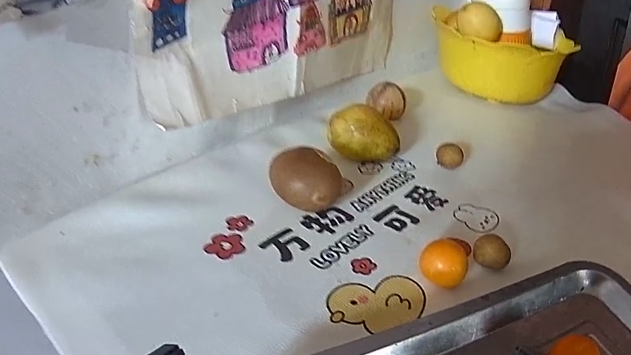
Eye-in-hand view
A person faces the camera. To push the yellow-green mango-like fruit seen at (362, 132) toward the small brown fruit seen at (491, 250), which way should they slide it, their right or left?
[A] right
[B] left
B

With the gripper at the image centre, which of its sides is more likely to bump the printed cloth seen at (140, 260), left or right?
[A] right
[B] left
B

Does the part of the printed cloth seen at (140, 260) lie within pixel columns 0 to width / 2?
[A] no
[B] yes
B

